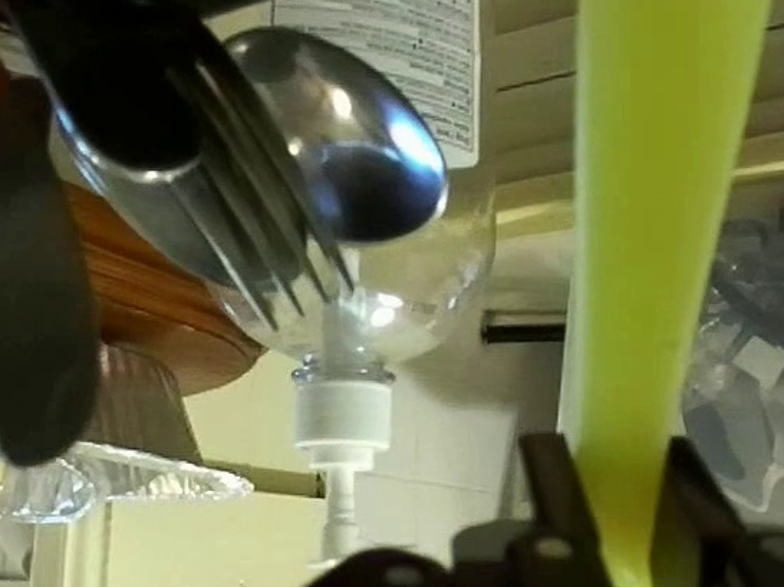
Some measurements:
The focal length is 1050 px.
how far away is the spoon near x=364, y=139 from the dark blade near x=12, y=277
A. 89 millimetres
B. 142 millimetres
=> A. 89 millimetres
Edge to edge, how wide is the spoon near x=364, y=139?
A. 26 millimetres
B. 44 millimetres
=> A. 26 millimetres
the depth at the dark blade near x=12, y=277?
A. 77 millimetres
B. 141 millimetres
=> B. 141 millimetres
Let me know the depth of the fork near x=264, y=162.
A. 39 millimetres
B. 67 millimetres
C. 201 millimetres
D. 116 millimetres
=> C. 201 millimetres
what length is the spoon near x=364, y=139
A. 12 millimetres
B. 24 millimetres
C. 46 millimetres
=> C. 46 millimetres
